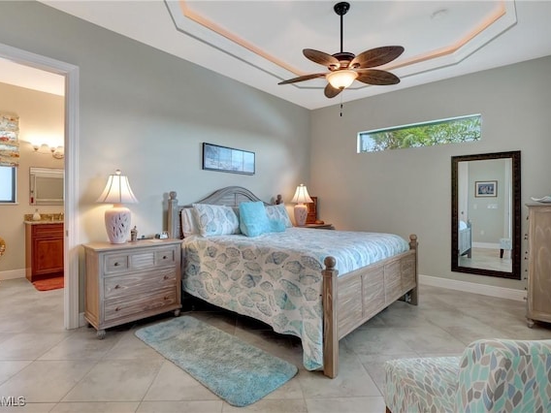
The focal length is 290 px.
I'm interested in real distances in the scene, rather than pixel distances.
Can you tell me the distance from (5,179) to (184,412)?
4858 millimetres

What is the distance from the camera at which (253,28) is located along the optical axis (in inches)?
120

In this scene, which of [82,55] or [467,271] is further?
[467,271]

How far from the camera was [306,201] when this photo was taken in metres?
4.93

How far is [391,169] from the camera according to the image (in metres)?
4.69

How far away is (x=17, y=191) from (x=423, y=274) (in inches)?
254

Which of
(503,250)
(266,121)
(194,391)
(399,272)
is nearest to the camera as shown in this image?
(194,391)

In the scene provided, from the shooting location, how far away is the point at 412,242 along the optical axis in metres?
3.53

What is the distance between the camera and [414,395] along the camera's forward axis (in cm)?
115

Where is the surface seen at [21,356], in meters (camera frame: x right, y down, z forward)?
(-1.98, 1.17, 2.20)

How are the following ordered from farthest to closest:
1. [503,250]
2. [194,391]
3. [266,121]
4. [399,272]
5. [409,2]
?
[266,121]
[503,250]
[399,272]
[409,2]
[194,391]

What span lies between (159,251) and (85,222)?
78cm

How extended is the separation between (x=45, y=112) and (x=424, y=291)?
6557 mm

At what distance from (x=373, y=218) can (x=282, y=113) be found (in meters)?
2.40

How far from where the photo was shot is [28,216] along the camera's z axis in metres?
4.58

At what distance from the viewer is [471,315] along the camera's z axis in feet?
10.4

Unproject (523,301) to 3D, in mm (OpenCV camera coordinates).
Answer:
(3048, 1175, 3621)

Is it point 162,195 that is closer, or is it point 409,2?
point 409,2

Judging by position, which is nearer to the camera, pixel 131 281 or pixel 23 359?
pixel 23 359

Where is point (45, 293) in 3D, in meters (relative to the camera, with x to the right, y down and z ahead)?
(-3.05, 1.15, 3.73)

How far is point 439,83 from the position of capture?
4.24 m

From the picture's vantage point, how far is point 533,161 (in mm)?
3583

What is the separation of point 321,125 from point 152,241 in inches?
151
